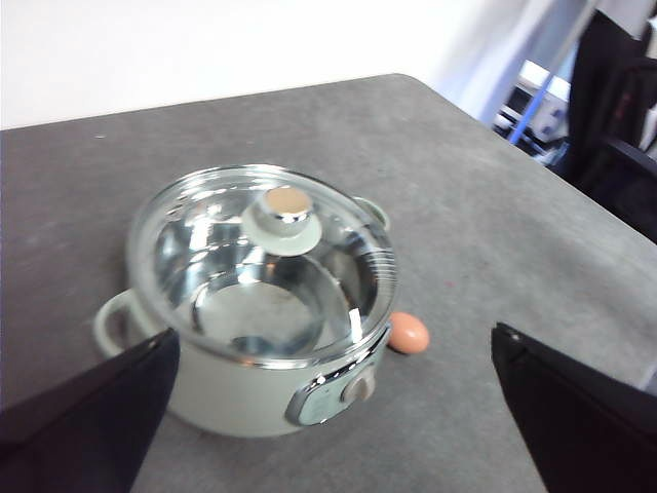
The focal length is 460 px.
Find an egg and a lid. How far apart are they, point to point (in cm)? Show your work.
Egg: at (409, 336), depth ~ 52.2 cm
Lid: at (254, 259), depth ~ 52.4 cm
Difference in the image plane ~ 19.4 cm
Depth difference = 52.4 - 52.2 = 0.2 cm
Straight-line distance = sqrt(difference in the image plane**2 + depth difference**2) = sqrt(19.4**2 + 0.2**2) = 19.4 cm
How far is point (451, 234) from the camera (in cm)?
72.8
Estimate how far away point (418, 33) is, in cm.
109.4
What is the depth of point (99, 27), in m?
0.643
